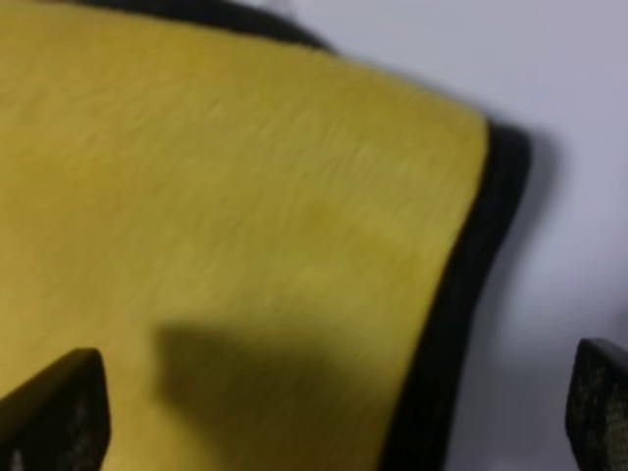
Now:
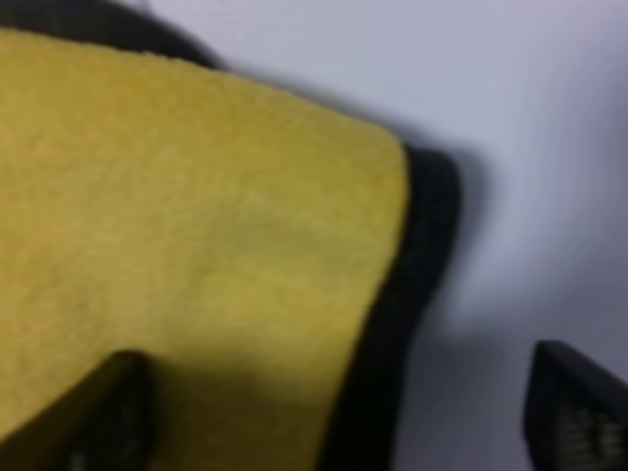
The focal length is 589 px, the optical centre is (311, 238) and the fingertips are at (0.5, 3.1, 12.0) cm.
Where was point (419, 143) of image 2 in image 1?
[500, 120]
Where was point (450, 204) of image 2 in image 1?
[521, 169]
